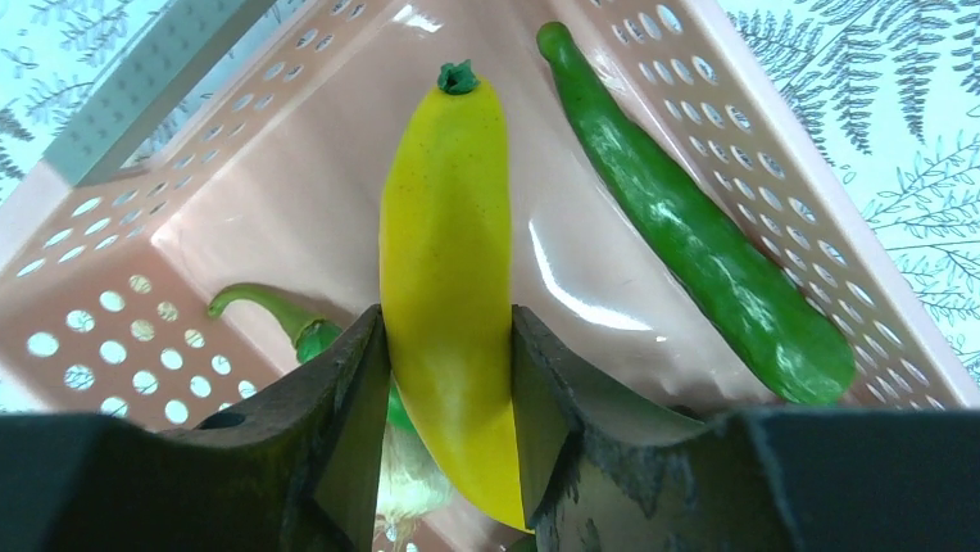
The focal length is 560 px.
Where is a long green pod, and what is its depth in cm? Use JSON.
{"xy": [793, 349], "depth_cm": 18.6}
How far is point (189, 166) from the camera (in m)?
0.192
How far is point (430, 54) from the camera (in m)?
0.201
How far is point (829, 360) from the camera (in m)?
0.185
